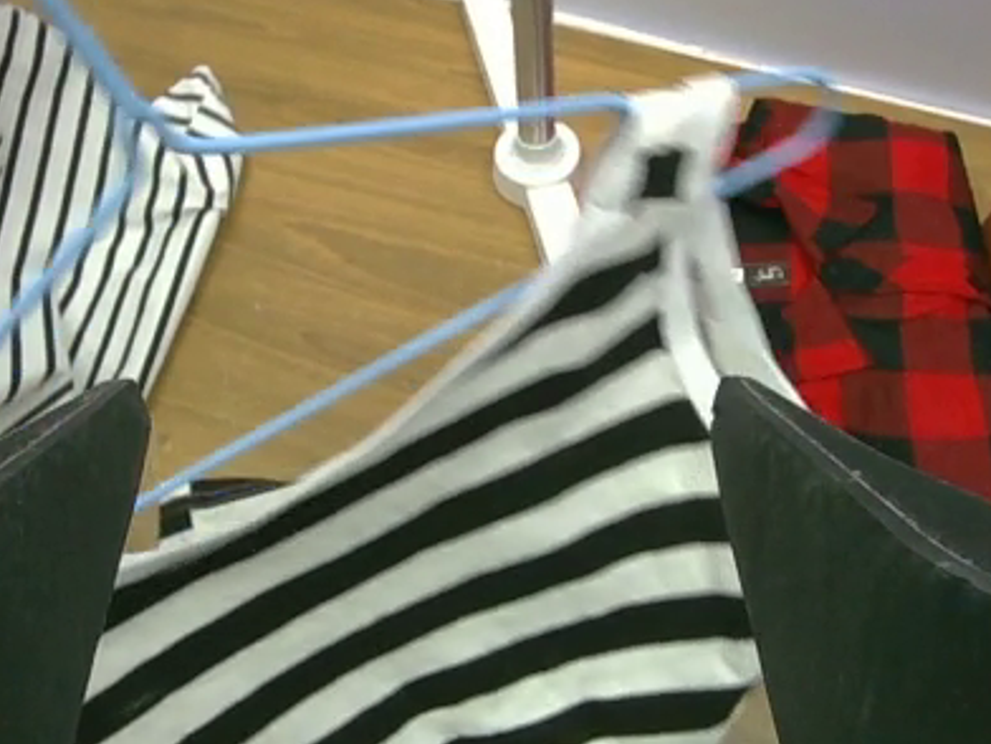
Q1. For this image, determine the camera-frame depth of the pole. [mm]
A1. 541mm

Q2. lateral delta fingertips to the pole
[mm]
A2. right 47mm

